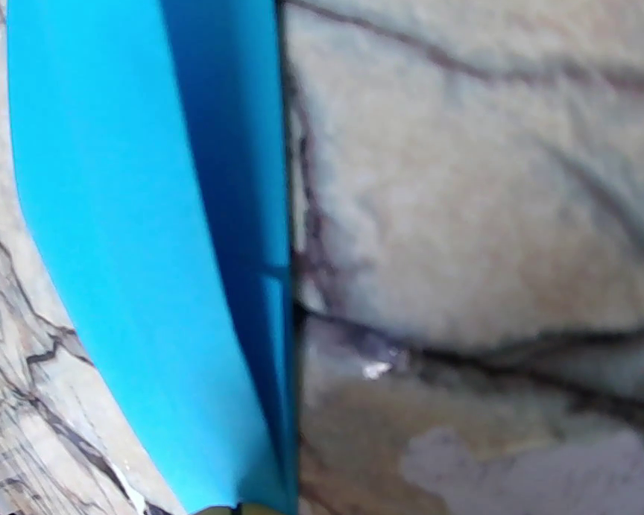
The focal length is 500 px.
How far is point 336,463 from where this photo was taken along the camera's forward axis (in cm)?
7.4

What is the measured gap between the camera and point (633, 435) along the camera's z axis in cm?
4.4

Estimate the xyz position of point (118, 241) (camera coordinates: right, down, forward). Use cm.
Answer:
(-3.7, -0.3, 8.7)

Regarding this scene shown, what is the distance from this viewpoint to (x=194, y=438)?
0.093 metres

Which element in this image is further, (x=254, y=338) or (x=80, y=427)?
(x=80, y=427)

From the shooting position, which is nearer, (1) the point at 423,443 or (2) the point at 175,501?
(1) the point at 423,443

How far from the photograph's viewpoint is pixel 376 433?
2.64 inches

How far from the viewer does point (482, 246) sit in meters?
0.051

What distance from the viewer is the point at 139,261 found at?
0.279ft

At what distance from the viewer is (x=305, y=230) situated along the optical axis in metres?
0.065

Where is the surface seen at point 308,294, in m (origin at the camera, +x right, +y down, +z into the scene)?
(-0.002, 0.005, 0.068)

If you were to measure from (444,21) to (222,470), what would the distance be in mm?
85

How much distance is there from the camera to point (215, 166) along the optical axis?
0.067m

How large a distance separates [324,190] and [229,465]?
5.7cm

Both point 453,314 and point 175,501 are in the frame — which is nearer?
point 453,314

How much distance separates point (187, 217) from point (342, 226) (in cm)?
2.6

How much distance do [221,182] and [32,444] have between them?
0.219 m

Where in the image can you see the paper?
(122, 189)
